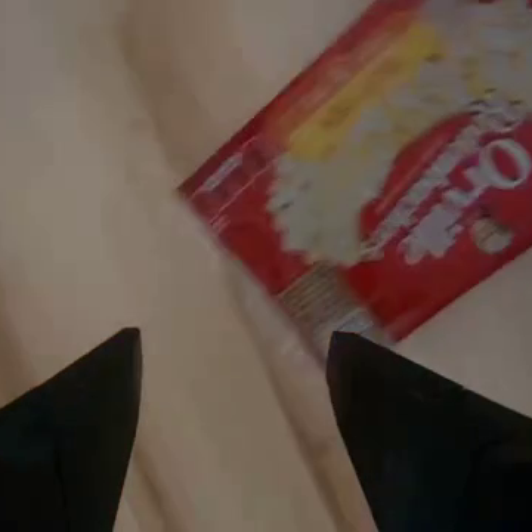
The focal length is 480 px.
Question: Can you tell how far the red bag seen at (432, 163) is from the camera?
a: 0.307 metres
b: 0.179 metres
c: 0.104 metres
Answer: b: 0.179 metres

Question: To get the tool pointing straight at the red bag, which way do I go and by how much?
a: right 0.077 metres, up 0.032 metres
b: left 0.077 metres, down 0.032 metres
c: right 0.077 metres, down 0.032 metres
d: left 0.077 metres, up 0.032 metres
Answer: a: right 0.077 metres, up 0.032 metres

